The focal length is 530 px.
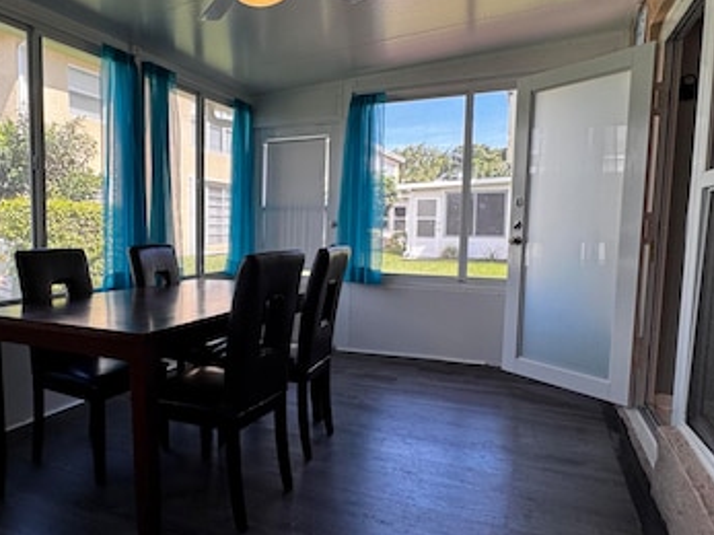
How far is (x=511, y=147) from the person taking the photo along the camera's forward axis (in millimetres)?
4459

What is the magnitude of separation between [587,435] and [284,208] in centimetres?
311

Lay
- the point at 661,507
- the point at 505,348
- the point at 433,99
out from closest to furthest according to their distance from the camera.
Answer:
the point at 661,507
the point at 505,348
the point at 433,99

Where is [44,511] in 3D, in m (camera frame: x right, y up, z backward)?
(-1.21, -0.95, -1.84)

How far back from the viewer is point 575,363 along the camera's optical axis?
3472 mm

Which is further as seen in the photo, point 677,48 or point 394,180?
point 394,180

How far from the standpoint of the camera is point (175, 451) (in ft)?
8.24

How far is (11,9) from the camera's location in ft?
8.64

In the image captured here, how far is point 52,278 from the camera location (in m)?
2.34

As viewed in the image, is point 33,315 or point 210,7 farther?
point 210,7

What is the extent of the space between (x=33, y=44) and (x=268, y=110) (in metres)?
2.48

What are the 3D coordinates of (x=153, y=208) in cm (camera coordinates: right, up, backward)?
(-149, 43, -363)

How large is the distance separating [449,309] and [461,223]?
2.33 ft

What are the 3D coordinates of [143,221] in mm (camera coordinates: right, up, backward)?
(-1502, 324, -3468)

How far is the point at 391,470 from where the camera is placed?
2.47 meters

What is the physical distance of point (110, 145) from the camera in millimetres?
3239

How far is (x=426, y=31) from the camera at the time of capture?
3.75 m

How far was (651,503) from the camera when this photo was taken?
234cm

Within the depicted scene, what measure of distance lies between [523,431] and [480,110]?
8.41 feet

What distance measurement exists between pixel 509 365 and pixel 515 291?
19.8 inches

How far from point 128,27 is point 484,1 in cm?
219

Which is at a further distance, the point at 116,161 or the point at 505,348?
the point at 505,348

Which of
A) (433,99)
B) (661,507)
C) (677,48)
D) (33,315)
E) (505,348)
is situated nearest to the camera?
(33,315)
